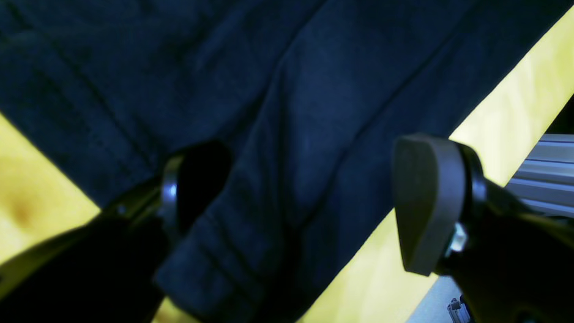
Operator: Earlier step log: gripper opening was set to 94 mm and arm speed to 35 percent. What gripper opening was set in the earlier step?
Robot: 94 mm
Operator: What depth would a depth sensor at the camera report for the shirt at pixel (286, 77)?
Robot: around 13.0 centimeters
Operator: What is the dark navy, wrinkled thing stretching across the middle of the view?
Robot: It is a piece of dark navy fabric.
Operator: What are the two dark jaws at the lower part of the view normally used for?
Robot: Gripping and holding objects
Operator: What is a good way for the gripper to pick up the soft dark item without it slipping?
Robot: Pinch a raised fold firmly
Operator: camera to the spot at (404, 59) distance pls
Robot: around 15.3 centimeters
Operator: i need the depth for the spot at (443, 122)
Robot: around 16.8 centimeters
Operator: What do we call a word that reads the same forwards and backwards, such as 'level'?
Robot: A word that reads the same both ways is called a palindrome.
